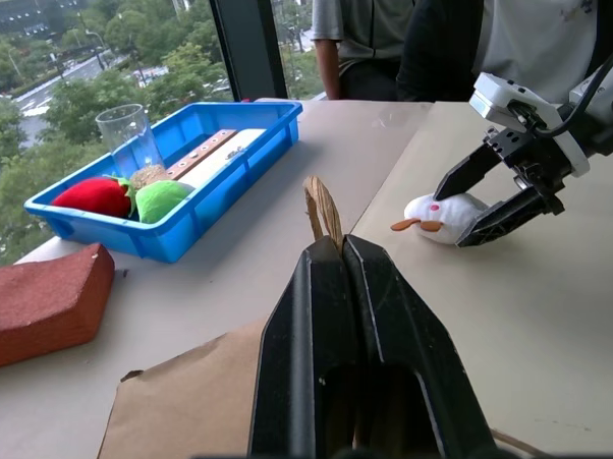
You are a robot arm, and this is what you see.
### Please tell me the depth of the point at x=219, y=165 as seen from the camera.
0.54 m

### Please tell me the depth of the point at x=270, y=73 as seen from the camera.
1.25 m

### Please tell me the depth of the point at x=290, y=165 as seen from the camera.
0.58 m

